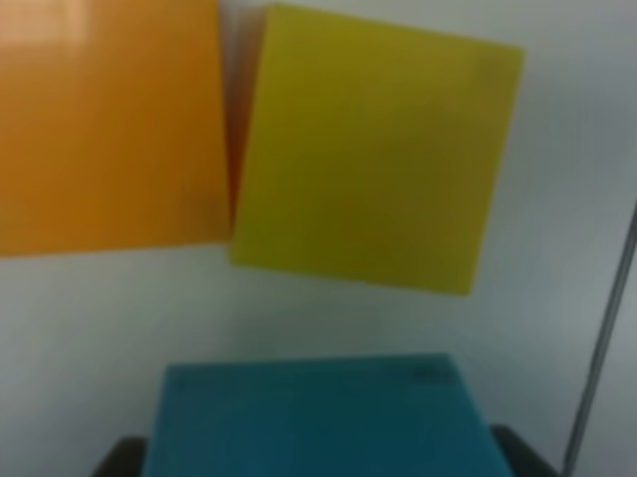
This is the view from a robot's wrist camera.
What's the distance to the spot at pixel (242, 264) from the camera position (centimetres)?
It's about 13.6 centimeters away.
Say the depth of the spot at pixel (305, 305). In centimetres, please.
17.8 centimeters or so.
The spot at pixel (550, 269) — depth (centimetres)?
I'd estimate 18.8 centimeters.
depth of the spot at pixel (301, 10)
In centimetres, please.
It's about 12.9 centimeters away.
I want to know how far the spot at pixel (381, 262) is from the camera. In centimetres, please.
14.1 centimeters or so.
